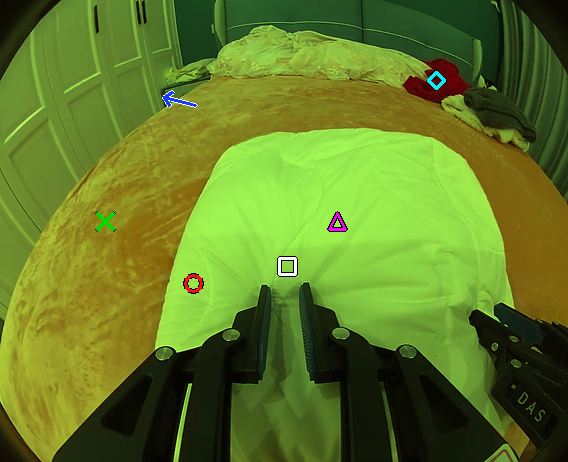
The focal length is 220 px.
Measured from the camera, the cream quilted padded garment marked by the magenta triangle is five inches away.
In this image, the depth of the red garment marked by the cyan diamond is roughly twenty-six inches.
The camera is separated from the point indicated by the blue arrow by forty-seven inches.
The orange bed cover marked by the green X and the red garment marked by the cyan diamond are fifty-two inches apart.
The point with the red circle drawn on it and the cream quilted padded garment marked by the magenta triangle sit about four inches from each other.
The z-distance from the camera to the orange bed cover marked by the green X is nine inches.
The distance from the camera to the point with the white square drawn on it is five inches.
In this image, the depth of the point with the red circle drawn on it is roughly five inches.
